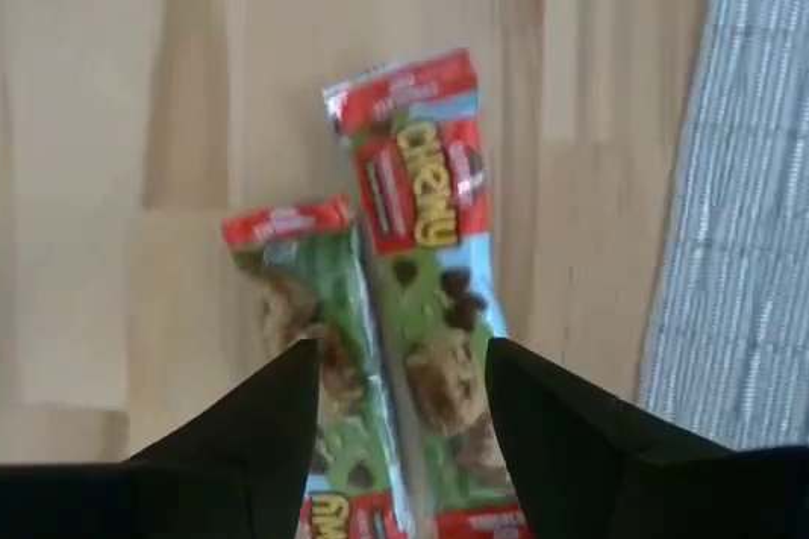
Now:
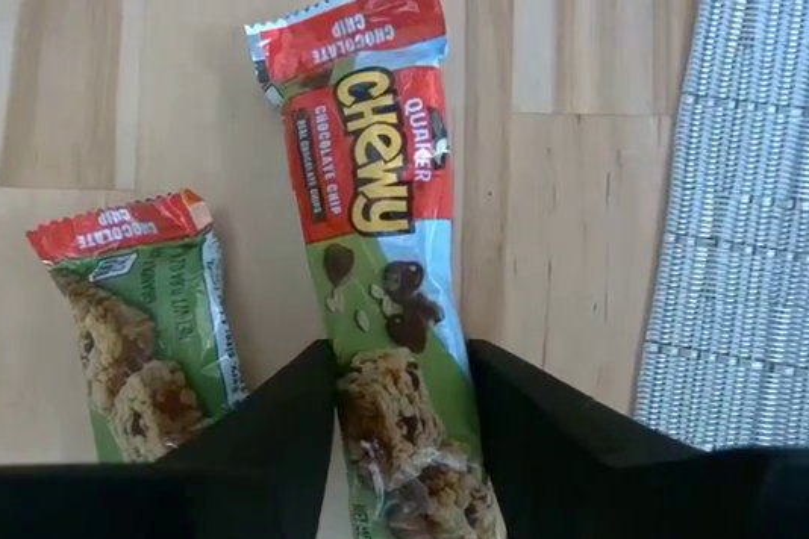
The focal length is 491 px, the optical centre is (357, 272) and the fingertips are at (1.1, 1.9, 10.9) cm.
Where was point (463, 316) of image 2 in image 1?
[503, 304]
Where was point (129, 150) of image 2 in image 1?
[239, 177]
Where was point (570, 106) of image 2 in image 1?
[590, 137]
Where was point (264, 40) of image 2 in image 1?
[337, 100]
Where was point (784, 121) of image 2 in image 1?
[771, 145]
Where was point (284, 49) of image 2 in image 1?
[352, 106]
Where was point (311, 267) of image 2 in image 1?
[384, 273]
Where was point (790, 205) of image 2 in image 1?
[774, 213]
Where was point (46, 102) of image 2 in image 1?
[177, 146]
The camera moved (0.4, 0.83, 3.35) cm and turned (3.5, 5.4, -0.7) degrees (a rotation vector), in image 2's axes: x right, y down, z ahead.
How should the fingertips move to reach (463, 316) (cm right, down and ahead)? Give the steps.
Match in image 1: (503, 304)
Lens distortion: small
Without the rotation = (503, 304) rotated by (-3.5, -5.4, 0.7) degrees = (454, 335)
Shift in y = 335 − 316 = 19 px
Pixels from centre = 335 − 272 = 63 px
Depth = (focal length × move down − pixels from centre × move ahead) ÷ shift = (491 × 0.83 − 63 × 3.35) ÷ 19 = (407.53 − 211.05) ÷ 19 = 196.48 ÷ 19 = 10.3 cm
Right of the camera = (x − centre x) × depth ÷ focal length = (463 − 357) × 10.3 ÷ 491 = 2.2 cm
Down from the camera = (y − centre y) × depth ÷ focal length = (316 − 272) × 10.3 ÷ 491 = 0.9 cm
Offset = (right, down, depth) − fingertips = (2.2, 0.9, 10.3) − (1.1, 1.9, 10.9) = (1.1, -1.0, -0.6) cm
Between the fingers? maybe
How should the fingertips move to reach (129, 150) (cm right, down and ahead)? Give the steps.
Match in image 1: (239, 177)
Lens distortion: small
Without the rotation = (239, 177) rotated by (-3.5, -5.4, 0.7) degrees = (191, 204)
Shift in x = 191 − 129 = 62 px
Pixels from centre = 191 − 357 = -166 px
Depth = (focal length × move right − pixels from centre × move ahead) ÷ shift = (491 × 0.4 − (-166) × 3.35) ÷ 62 = (196.4 − (-556.1)) ÷ 62 = 752.5 ÷ 62 = 12.1 cm
Right of the camera = (x − centre x) × depth ÷ focal length = (129 − 357) × 12.1 ÷ 491 = -5.6 cm
Down from the camera = (y − centre y) × depth ÷ focal length = (150 − 272) × 12.1 ÷ 491 = -3.0 cm
Offset = (right, down, depth) − fingertips = (-5.6, -3.0, 12.1) − (1.1, 1.9, 10.9) = (-6.7, -4.9, 1.2) cm
Between the fingers? no
